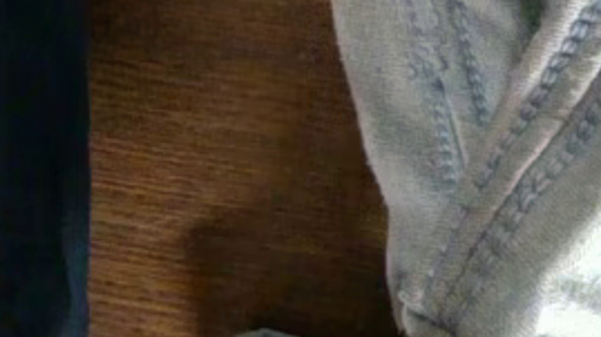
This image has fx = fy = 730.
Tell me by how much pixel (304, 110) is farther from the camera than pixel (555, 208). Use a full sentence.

Along the depth axis, pixel (304, 110) lies beyond pixel (555, 208) by 0.023 meters.

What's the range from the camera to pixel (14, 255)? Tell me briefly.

The distance between the lens and pixel (14, 255) is 0.103 meters.

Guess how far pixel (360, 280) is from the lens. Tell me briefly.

From the lens, pixel (360, 280) is about 0.135 meters away.

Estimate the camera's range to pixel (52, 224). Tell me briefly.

Pixel (52, 224) sits 0.109 meters from the camera.

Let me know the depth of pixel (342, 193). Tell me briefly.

Pixel (342, 193) appears at a camera distance of 0.132 meters.

